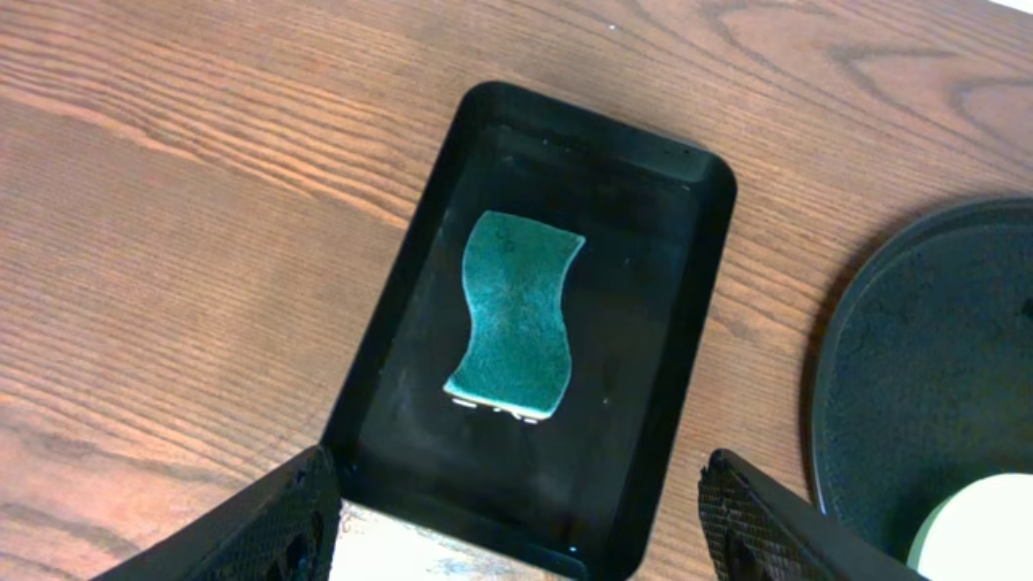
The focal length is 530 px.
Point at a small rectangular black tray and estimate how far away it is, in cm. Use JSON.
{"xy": [670, 338], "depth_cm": 34.3}
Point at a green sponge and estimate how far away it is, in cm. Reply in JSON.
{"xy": [517, 312], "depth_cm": 31.2}
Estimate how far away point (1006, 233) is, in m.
0.370
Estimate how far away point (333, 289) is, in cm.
34.1
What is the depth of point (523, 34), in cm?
39.4
